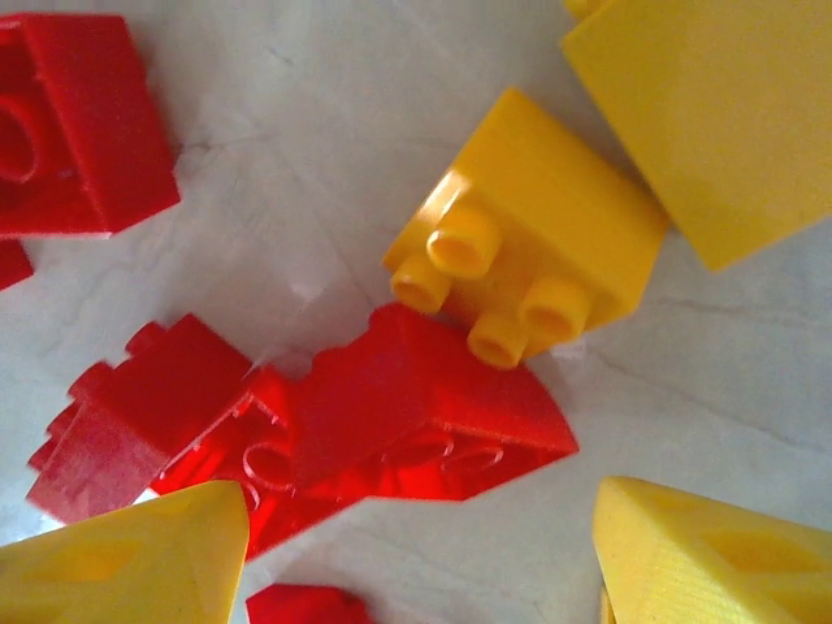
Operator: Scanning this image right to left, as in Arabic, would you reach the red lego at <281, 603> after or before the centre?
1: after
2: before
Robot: 1
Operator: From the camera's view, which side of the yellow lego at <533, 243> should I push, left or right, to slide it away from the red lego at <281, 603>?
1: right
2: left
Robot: 2
